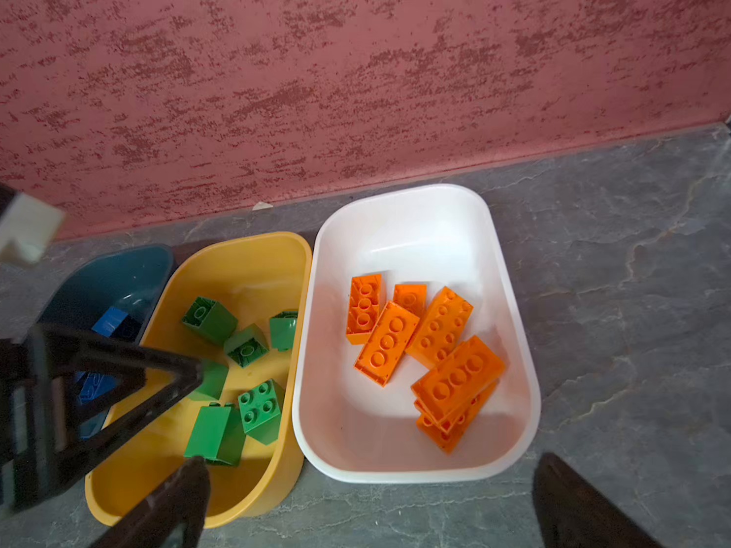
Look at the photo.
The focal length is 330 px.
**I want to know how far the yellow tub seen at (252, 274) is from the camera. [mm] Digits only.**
389

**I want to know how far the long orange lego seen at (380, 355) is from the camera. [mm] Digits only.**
289

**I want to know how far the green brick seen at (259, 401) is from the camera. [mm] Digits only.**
273

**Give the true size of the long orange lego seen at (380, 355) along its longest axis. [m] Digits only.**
0.063

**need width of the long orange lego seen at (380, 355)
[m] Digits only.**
0.031

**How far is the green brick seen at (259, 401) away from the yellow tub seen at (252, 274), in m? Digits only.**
0.161

